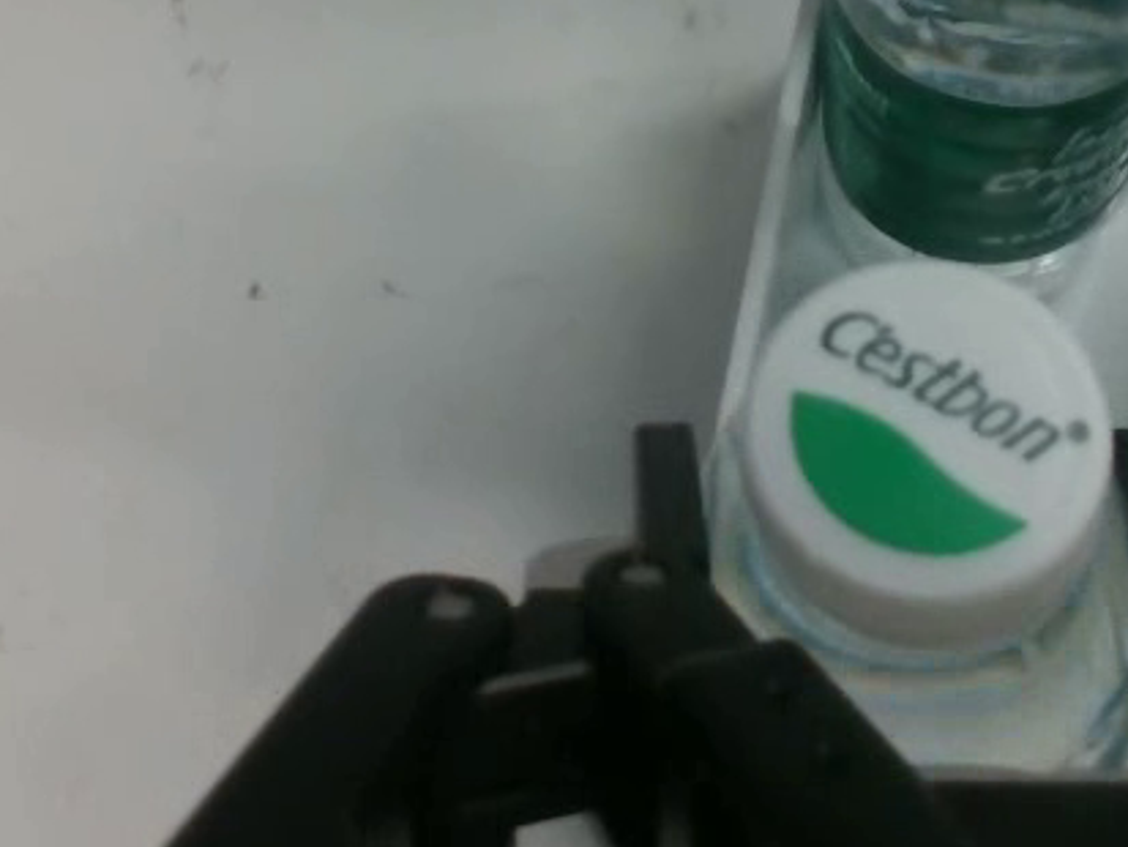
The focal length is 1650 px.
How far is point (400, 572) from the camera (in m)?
0.333
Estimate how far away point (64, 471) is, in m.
0.348
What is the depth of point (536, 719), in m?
0.129
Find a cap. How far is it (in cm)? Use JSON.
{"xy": [929, 443], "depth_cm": 15.3}
